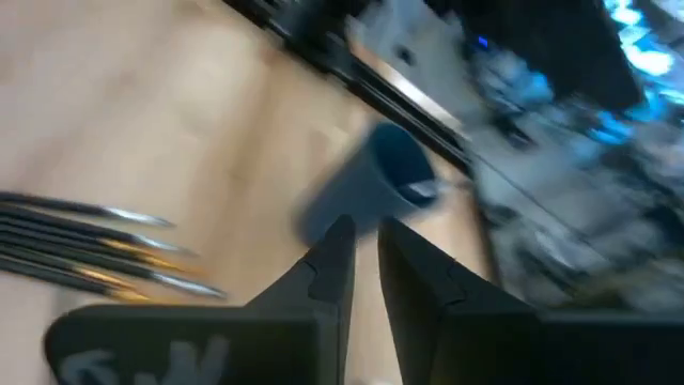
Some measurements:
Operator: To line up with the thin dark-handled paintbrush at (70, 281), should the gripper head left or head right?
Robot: Left
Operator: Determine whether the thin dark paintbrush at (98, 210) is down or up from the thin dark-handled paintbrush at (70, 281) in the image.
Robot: Up
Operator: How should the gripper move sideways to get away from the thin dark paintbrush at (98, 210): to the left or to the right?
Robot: Right
